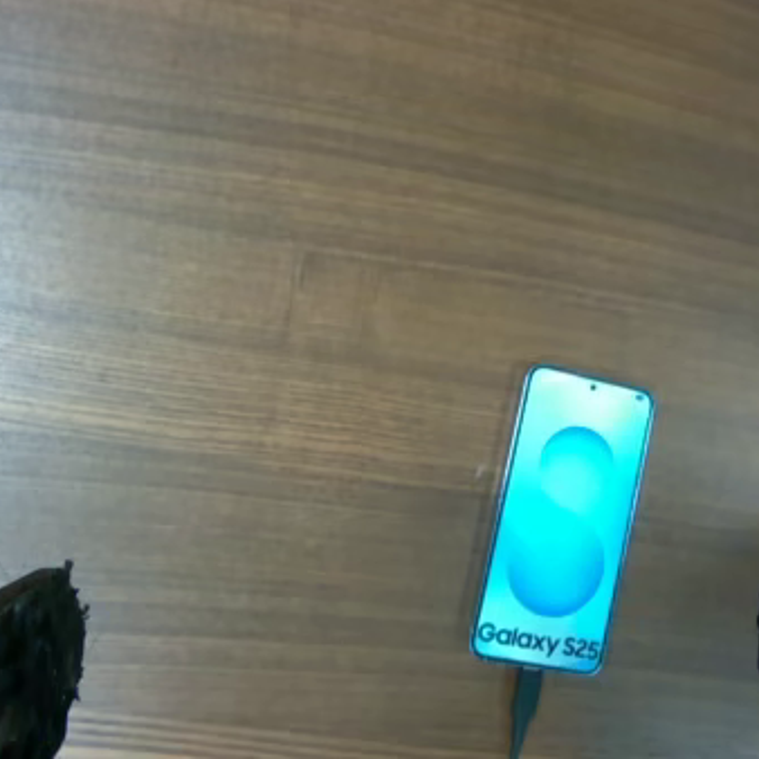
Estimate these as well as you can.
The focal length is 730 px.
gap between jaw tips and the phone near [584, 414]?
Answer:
28.4 cm
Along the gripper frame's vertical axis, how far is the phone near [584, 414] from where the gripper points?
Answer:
down: 11.6 cm
